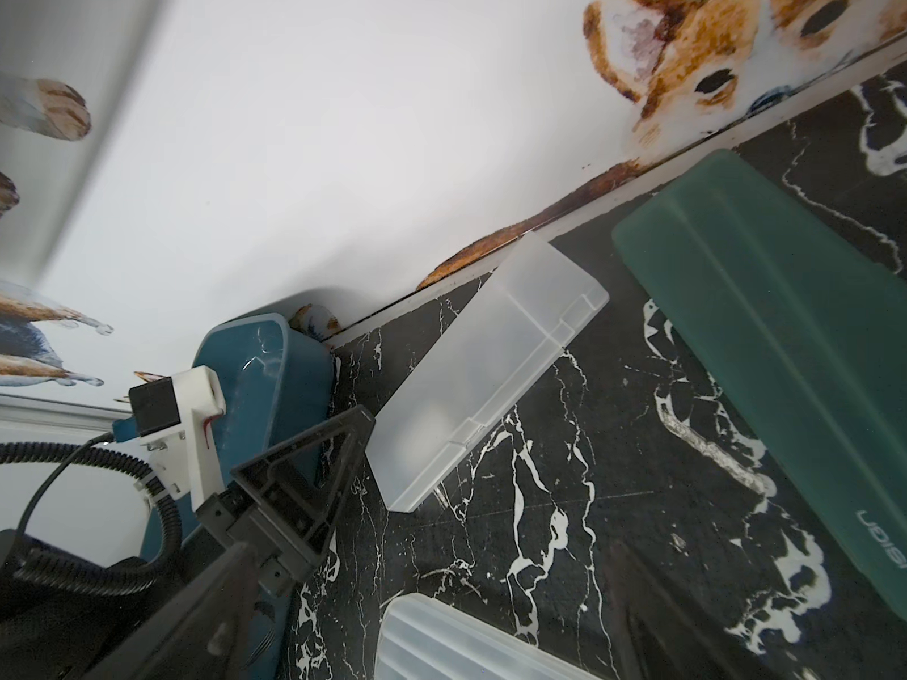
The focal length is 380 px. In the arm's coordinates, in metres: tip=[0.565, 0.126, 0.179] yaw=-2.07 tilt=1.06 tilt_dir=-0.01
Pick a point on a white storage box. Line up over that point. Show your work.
White storage box: at (518, 324)
Where the gripper would land: (623, 541)
Error right in the picture ~ -0.034 m
Error up in the picture ~ 0.123 m
Picture right, in the arm's axes = (cos(yaw), sin(yaw)) = (cos(-2.07), sin(-2.07)) = (-0.479, -0.878)
Picture up, in the arm's axes = (-sin(yaw), cos(yaw)) = (0.878, -0.479)
Move = error right * picture right + error up * picture up = -0.034 * (-0.479, -0.878) + 0.123 * (0.878, -0.479) = (0.124, -0.029) m
Goal = tip + move = (0.565, 0.126) + (0.124, -0.029) = (0.689, 0.097) m
Length of the move = sqrt(0.124**2 + (-0.029)**2) = 0.127 m
Already lined up (within 0.02 m)? 0.127 >= 0.02, so no
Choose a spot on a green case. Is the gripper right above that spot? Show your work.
Green case: at (854, 380)
Where the gripper would land: (623, 541)
Error right in the picture ~ 0.106 m
Error up in the picture ~ 0.058 m
Picture right, in the arm's axes = (cos(yaw), sin(yaw)) = (cos(-2.07), sin(-2.07)) = (-0.479, -0.878)
Picture up, in the arm's axes = (-sin(yaw), cos(yaw)) = (0.878, -0.479)
Move = error right * picture right + error up * picture up = 0.106 * (-0.479, -0.878) + 0.058 * (0.878, -0.479) = (0.000, -0.121) m
Goal = tip + move = (0.565, 0.126) + (0.000, -0.121) = (0.565, 0.005) m
Length of the move = sqrt(0.000**2 + (-0.121)**2) = 0.121 m
Lined up (within 0.02 m)? 0.121 >= 0.02, so no
